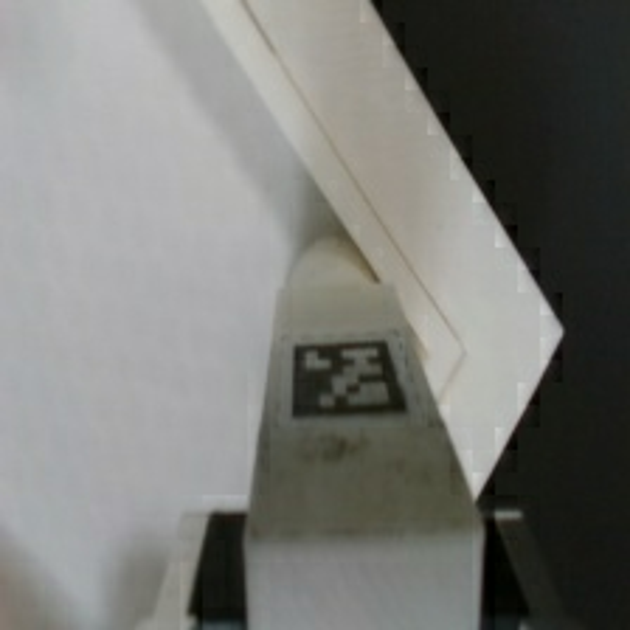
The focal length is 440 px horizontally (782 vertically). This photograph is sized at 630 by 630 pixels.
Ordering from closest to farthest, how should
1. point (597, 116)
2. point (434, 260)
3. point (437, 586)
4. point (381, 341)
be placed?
point (437, 586) → point (381, 341) → point (434, 260) → point (597, 116)

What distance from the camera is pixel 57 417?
0.152 meters

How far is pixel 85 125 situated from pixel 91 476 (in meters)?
0.068

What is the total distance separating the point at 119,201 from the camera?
0.142 meters

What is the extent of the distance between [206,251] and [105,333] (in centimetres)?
3.7

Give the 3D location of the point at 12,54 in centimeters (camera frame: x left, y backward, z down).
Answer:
(9.2, -13.3, -4.3)

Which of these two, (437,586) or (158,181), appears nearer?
(437,586)

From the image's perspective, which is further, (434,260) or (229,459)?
(229,459)

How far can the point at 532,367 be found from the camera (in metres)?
0.128

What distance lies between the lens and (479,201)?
119 mm

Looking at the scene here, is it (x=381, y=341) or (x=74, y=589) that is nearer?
(x=381, y=341)

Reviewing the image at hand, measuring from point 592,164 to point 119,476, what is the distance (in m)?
0.171

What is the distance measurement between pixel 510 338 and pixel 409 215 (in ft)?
0.119

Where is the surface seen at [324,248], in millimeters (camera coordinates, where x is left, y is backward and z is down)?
(-2, -138, -11)

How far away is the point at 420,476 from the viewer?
6.6cm

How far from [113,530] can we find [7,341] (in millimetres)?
50

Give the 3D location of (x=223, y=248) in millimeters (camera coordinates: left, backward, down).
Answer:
(31, -145, -11)

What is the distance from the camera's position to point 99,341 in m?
0.148

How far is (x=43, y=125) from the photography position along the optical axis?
0.449 feet

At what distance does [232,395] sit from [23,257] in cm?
7.0

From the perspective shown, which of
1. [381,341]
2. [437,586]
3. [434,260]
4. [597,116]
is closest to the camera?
[437,586]

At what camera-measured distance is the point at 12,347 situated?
0.483 feet

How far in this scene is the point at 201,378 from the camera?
0.152m
